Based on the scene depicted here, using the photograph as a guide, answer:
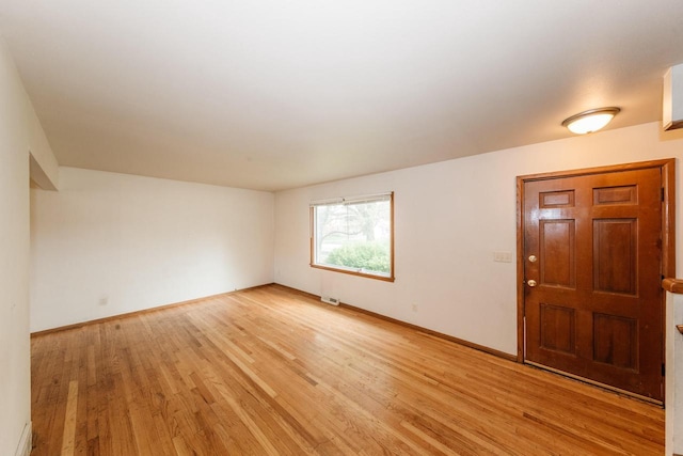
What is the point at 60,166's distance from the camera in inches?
136

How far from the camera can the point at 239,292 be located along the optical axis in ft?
17.6

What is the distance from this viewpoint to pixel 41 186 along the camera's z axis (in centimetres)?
312

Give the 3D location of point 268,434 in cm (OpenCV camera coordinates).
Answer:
(-52, 147, 175)

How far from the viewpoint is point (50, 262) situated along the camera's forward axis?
11.2 feet

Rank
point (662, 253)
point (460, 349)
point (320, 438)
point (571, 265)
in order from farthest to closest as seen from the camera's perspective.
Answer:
1. point (460, 349)
2. point (571, 265)
3. point (662, 253)
4. point (320, 438)

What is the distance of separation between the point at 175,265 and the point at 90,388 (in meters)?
2.54

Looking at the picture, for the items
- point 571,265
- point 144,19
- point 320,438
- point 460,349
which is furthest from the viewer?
point 460,349

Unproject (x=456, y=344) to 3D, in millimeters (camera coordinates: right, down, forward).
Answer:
(1439, 1459, 3076)

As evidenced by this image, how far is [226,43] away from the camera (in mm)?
1169

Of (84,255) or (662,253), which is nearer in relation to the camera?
(662,253)

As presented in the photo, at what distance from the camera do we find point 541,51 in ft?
4.05

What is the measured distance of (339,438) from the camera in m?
1.72

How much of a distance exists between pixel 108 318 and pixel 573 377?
19.9 feet

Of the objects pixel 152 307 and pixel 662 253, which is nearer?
pixel 662 253

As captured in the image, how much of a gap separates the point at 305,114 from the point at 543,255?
9.10 feet

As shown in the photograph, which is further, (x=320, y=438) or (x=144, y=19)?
(x=320, y=438)

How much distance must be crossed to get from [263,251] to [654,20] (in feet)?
19.6

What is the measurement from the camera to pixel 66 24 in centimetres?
106

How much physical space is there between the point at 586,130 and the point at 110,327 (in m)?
6.07

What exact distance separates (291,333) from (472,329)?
2.32 metres

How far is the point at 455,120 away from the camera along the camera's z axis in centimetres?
203

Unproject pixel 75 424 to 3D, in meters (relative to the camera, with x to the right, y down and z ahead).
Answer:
(-2.00, 1.47, 1.84)
